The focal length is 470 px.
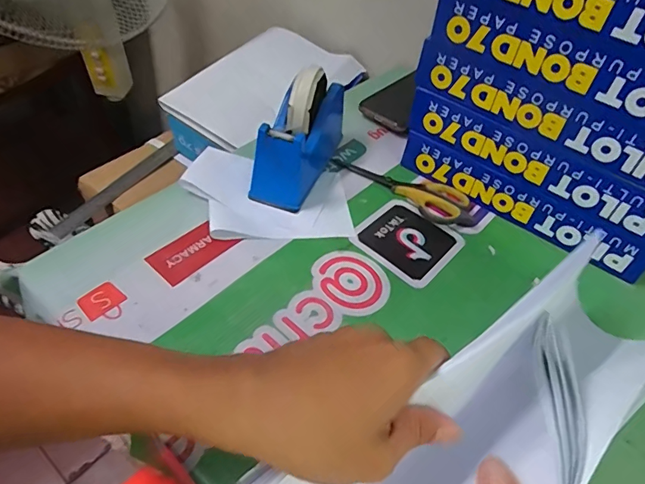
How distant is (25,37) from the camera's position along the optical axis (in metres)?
0.838

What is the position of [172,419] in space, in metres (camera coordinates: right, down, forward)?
(-0.072, 0.085, 0.224)

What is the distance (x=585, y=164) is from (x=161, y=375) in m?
0.409

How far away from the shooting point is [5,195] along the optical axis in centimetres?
137.7

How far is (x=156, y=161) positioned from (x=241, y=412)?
62.4 cm

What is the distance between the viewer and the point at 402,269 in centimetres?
46.5

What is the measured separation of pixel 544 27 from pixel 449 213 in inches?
7.61

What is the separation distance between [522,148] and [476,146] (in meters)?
0.047

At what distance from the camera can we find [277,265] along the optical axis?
1.452ft

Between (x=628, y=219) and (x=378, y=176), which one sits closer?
(x=628, y=219)

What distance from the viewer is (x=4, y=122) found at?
4.225 ft

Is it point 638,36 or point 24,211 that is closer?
point 638,36

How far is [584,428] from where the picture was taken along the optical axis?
9.76 inches

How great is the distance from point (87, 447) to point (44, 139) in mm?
837

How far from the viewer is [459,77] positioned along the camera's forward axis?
0.470 m

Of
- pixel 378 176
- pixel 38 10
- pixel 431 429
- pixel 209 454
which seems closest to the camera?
pixel 431 429

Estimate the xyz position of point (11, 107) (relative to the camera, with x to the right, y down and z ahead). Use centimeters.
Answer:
(-82.2, -35.5, 124.1)

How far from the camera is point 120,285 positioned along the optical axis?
16.16 inches

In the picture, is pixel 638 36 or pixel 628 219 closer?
pixel 638 36

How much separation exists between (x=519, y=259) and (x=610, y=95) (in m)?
0.170

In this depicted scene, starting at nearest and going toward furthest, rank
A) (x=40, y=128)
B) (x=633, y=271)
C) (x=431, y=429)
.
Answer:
(x=431, y=429) < (x=633, y=271) < (x=40, y=128)

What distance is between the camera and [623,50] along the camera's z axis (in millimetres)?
368

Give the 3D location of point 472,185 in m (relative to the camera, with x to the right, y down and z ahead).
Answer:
(0.169, -0.063, 0.529)
